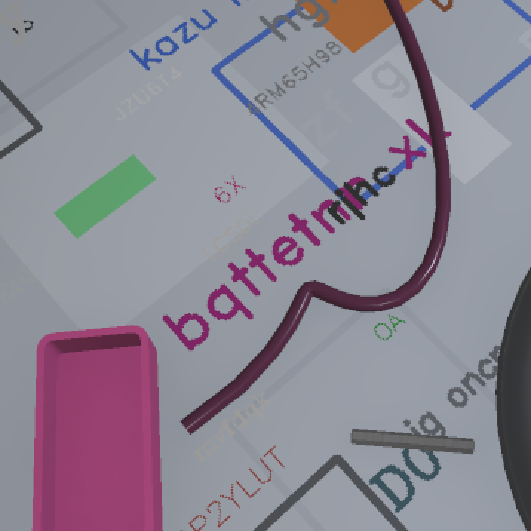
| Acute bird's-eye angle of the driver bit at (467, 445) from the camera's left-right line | 6 degrees |
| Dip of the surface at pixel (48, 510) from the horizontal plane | 88 degrees |
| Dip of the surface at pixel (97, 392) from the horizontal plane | 0 degrees |
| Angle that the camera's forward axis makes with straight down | 22 degrees |
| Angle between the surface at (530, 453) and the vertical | 63 degrees |
